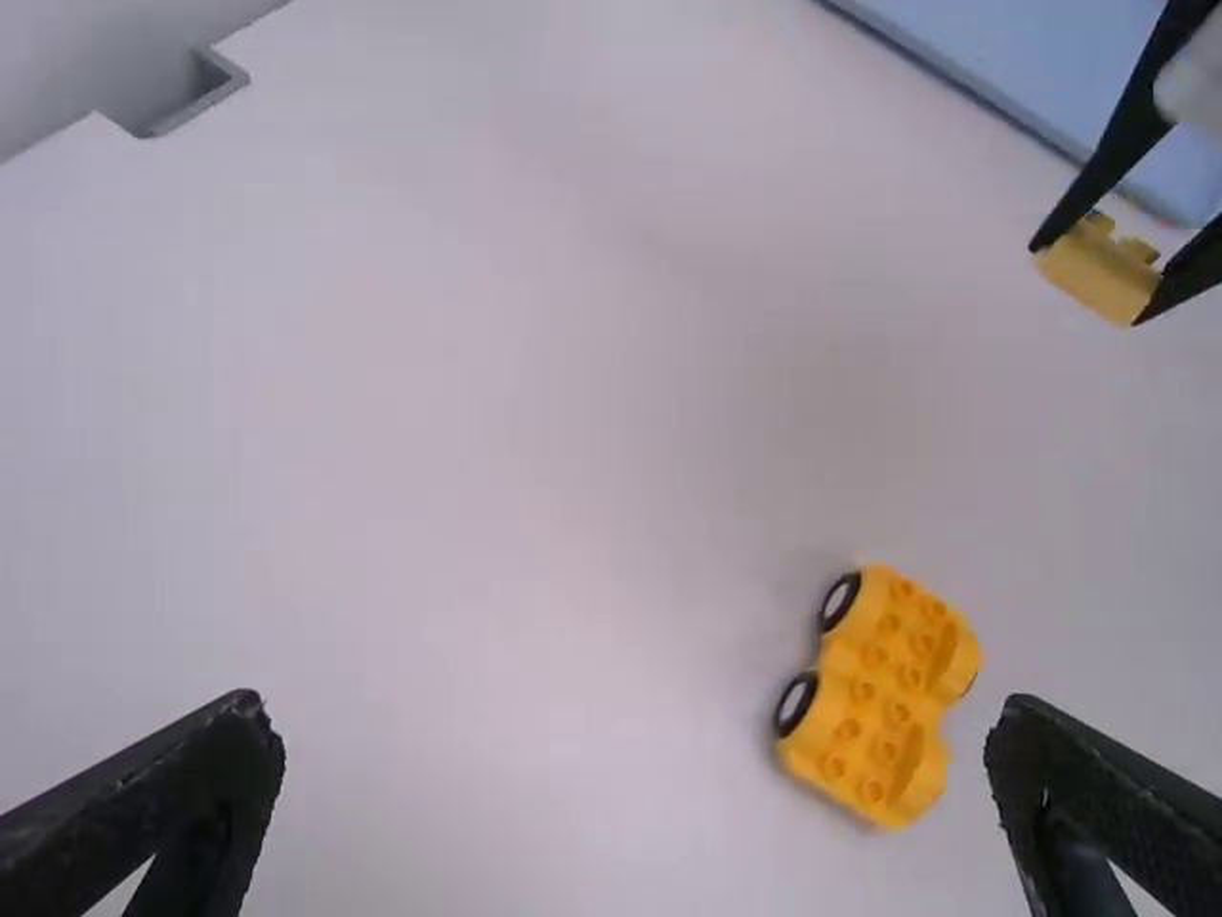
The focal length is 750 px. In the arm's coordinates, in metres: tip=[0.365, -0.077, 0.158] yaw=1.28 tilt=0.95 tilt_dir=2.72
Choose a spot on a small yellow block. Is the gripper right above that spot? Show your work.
Small yellow block: pixel (1110, 276)
Spot straight below the gripper: (539, 812)
Offset right in the picture ≈ 0.154 m
Offset up in the picture ≈ 0.138 m
Picture right, in the arm's axes = (cos(yaw), sin(yaw)) = (cos(1.28), sin(1.28)) = (0.287, 0.958)
Picture up, in the arm's axes = (-sin(yaw), cos(yaw)) = (-0.958, 0.287)
Move = offset right · picture right + offset up · picture up = 0.154 · (0.287, 0.958) + 0.138 · (-0.958, 0.287) = (-0.088, 0.187) m
Goal = tip + move = (0.365, -0.077) + (-0.088, 0.187) = (0.277, 0.110) m
Distance to move = √((-0.088)² + 0.187²) = 0.207 m
Lined up (within 0.02 m)? 0.207 ≥ 0.02, so no
